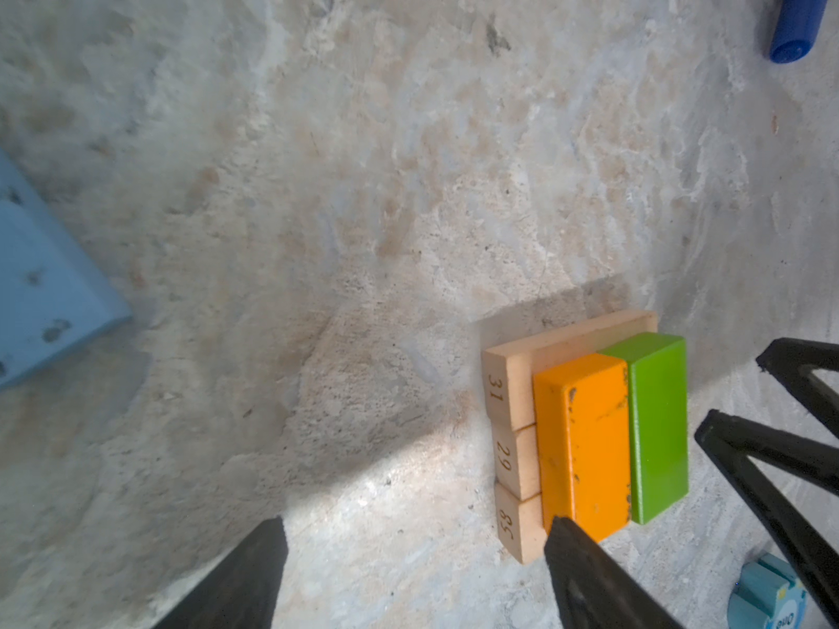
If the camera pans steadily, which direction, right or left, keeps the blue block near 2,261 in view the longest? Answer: Left
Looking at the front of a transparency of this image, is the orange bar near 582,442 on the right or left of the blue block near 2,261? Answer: Right
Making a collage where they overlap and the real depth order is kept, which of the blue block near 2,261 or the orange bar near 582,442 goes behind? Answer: The orange bar
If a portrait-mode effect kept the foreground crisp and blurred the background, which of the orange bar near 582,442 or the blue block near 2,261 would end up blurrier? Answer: The orange bar
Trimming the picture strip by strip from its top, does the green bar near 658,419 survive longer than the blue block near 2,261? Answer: Yes
